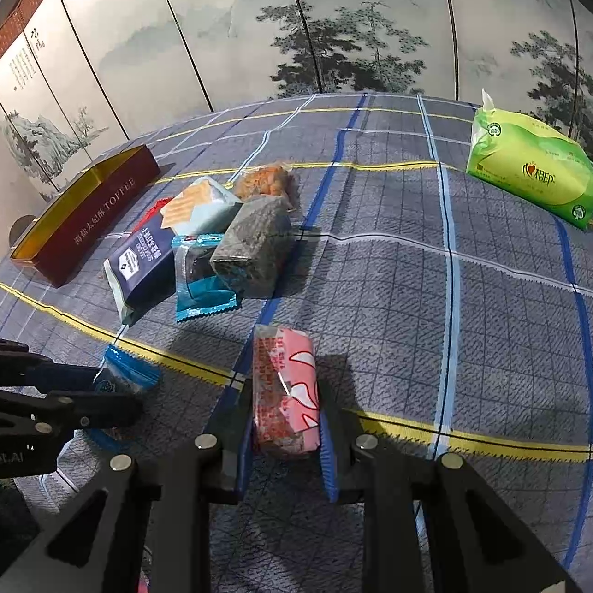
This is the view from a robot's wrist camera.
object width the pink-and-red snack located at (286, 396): 2.2 cm
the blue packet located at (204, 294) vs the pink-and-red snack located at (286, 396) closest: the pink-and-red snack
